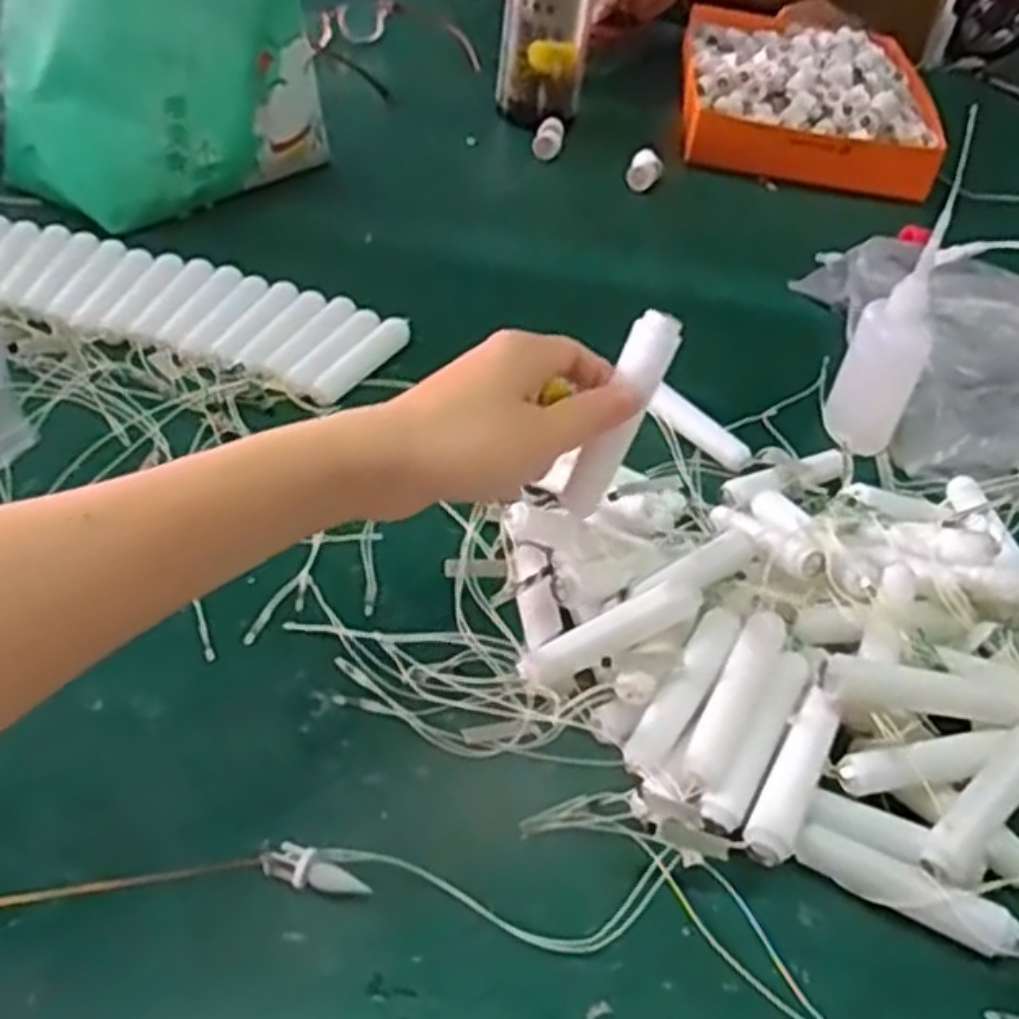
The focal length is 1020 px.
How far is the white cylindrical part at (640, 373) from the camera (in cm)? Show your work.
Endpoints: (665, 314), (576, 517)
True span ≈ 9.3 cm
Span in pixels = √((665 − 576)² + (517 − 314)²) = 222 px
Distance = focal length × true span / span in pixels = 1020 × 9.3 / 222 = 42.7 cm
